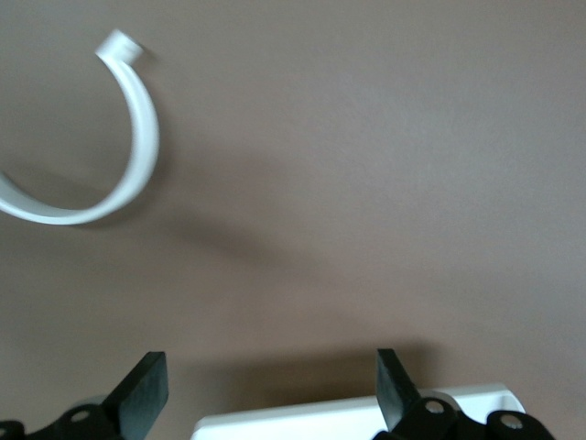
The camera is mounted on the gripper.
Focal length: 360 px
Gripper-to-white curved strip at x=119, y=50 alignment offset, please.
Move 12.7 cm to the left and 18.6 cm up to align with the white curved strip at x=119, y=50.
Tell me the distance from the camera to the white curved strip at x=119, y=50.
The depth is 27.2 cm.
